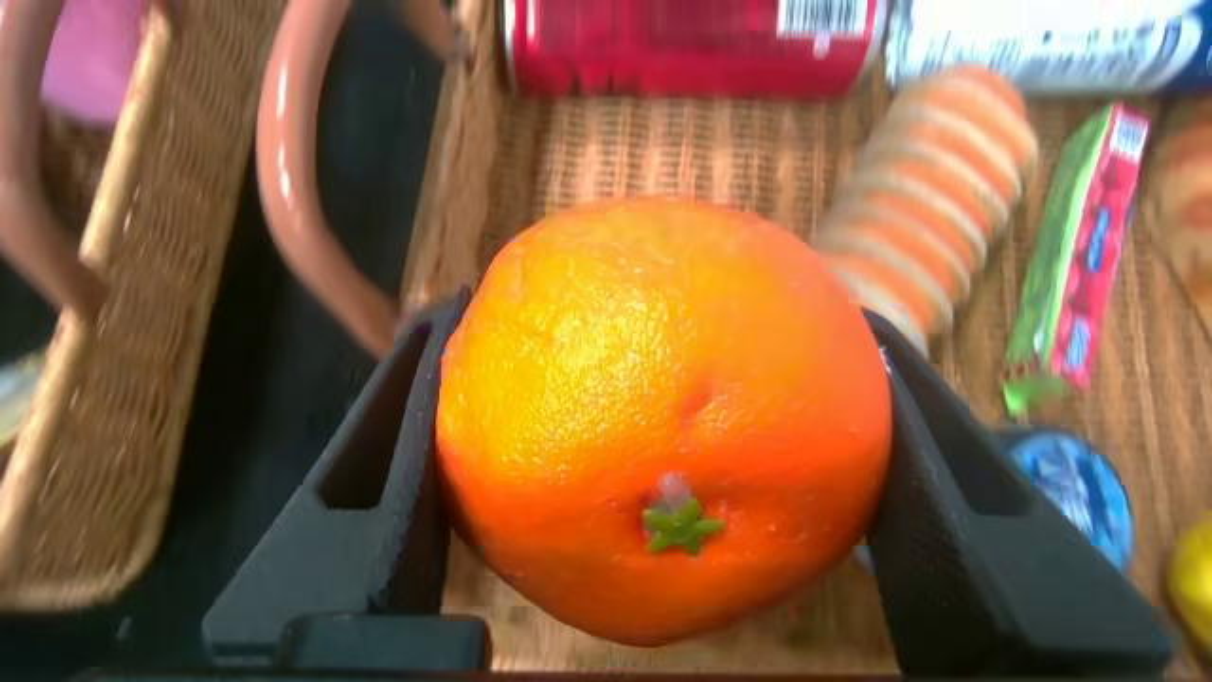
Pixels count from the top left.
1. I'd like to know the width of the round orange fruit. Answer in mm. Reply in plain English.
Maybe 69 millimeters.
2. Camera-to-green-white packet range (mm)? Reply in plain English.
Estimated at 245 millimeters.
